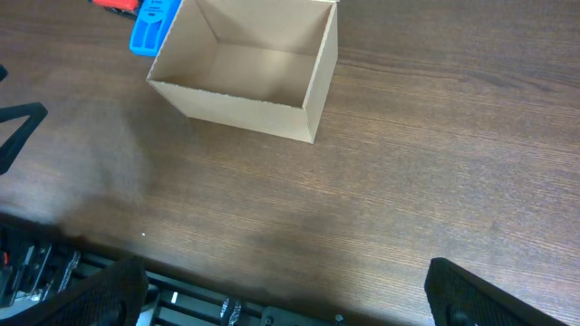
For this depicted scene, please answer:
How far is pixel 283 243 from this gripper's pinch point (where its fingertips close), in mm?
277

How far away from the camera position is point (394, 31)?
416 mm

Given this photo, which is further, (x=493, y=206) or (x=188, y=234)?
(x=188, y=234)

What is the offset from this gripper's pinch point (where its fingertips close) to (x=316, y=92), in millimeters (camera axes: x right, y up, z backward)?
(33, 113, -239)

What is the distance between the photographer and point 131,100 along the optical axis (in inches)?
18.18

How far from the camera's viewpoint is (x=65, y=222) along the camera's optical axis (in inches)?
16.68

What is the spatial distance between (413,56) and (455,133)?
0.396 feet

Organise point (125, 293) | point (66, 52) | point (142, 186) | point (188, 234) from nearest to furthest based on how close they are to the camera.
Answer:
point (125, 293), point (188, 234), point (142, 186), point (66, 52)

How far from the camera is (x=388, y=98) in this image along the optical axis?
390 millimetres

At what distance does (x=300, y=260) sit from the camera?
0.355 m

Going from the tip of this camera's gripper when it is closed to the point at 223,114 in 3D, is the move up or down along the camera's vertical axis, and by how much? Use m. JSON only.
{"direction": "up", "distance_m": 0.096}

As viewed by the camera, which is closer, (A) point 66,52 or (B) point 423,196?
(B) point 423,196

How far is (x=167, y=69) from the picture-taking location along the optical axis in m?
0.363

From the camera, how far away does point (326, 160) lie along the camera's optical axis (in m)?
0.382

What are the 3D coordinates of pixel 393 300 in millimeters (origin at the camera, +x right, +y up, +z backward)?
(119, -155, -326)

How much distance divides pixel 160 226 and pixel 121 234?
5.9 cm

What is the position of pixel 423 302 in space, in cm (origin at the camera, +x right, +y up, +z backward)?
(15.0, -15.4, -32.1)

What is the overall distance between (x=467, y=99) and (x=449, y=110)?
2.7 centimetres

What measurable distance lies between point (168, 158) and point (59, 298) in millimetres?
381

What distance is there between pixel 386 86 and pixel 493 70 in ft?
0.444

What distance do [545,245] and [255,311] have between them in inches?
12.80

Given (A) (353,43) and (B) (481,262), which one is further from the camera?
(A) (353,43)

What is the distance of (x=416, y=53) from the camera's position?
1.314ft

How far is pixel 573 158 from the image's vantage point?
33.3 centimetres

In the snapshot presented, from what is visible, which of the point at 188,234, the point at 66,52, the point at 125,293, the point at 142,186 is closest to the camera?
the point at 125,293

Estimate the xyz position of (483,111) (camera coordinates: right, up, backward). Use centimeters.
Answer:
(24.5, 6.3, -36.4)

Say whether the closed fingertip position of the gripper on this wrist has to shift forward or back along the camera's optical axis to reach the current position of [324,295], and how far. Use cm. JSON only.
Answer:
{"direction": "forward", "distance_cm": 24.5}
